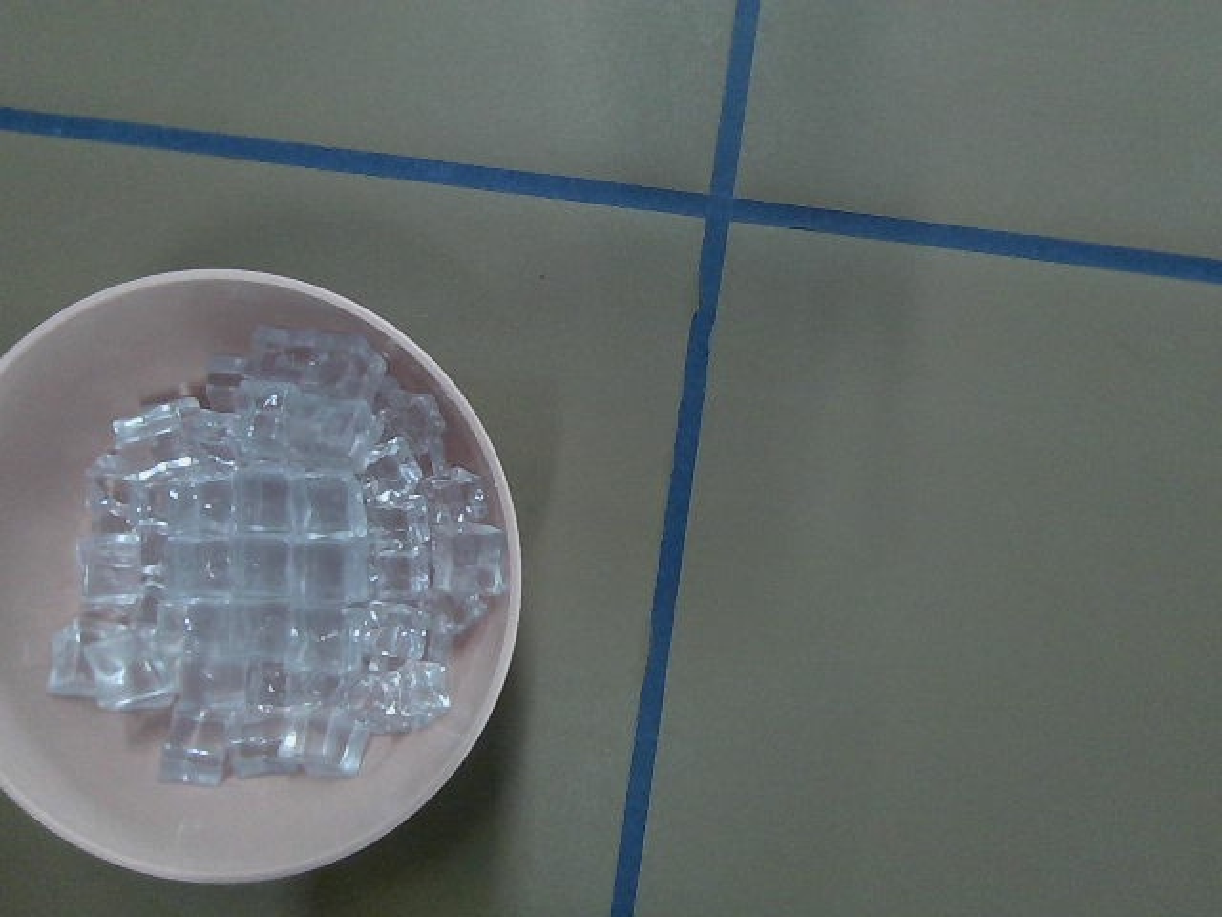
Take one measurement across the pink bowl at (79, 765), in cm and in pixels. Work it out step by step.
Actual span ~ 19.8 cm
Opposite edges: (260, 274), (260, 877)
Span in pixels = 877 - 274 = 603 px
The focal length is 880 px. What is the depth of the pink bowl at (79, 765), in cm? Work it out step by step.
Distance from the camera = focal length * actual span / span in pixels = 880 * 19.8 / 603 = 28.9 cm
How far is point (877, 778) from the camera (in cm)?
38.0
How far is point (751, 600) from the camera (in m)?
0.380
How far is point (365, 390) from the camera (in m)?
0.327
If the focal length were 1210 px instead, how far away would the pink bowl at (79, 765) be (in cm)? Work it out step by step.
Distance from the camera = focal length * actual span / span in pixels = 1210 * 19.8 / 603 = 39.7 cm
